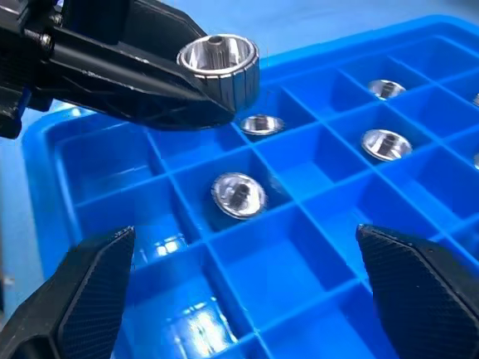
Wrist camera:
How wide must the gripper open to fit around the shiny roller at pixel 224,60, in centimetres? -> 3.4 cm
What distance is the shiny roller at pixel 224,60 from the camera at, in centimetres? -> 14.1 cm
